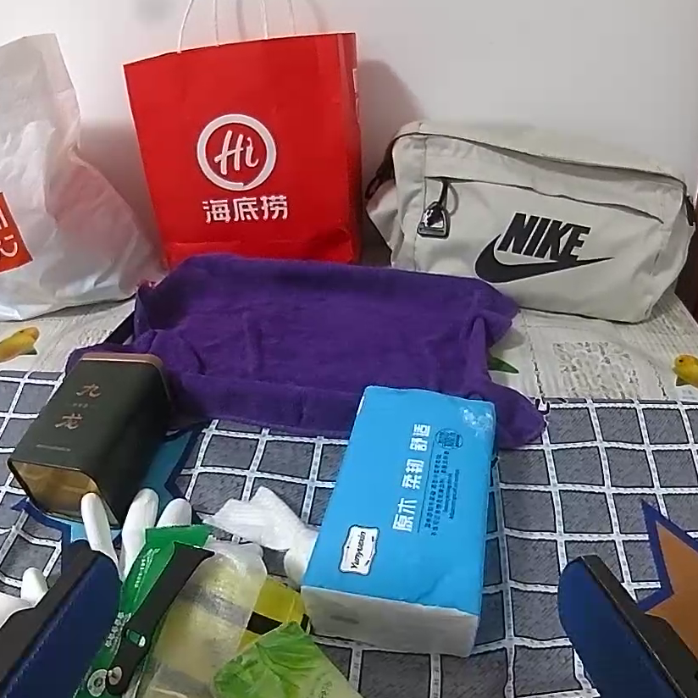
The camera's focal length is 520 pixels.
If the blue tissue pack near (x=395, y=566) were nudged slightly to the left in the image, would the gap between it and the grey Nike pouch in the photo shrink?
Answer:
No
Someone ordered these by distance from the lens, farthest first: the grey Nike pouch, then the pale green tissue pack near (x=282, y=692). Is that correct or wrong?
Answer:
Correct
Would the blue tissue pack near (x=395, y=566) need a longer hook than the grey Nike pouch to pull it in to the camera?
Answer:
No
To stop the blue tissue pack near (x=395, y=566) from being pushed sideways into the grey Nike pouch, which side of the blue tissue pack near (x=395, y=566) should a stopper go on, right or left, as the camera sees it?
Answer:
Right
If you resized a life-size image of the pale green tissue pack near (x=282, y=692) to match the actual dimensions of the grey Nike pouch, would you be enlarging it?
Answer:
Yes
